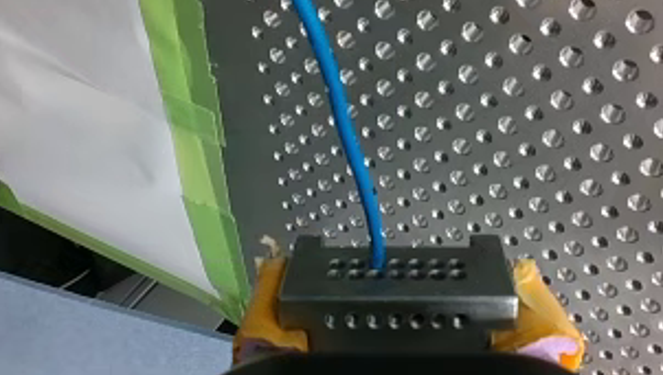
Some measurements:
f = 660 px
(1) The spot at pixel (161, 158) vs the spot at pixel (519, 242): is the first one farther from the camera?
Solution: yes
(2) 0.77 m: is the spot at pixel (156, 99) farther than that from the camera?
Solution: no
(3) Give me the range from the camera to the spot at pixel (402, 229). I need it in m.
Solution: The spot at pixel (402, 229) has a depth from the camera of 0.366 m.
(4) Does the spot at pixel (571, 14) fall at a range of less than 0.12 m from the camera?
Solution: no
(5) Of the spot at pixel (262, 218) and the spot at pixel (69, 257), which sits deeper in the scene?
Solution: Of the two, the spot at pixel (262, 218) and the spot at pixel (69, 257), the farther is the spot at pixel (69, 257).
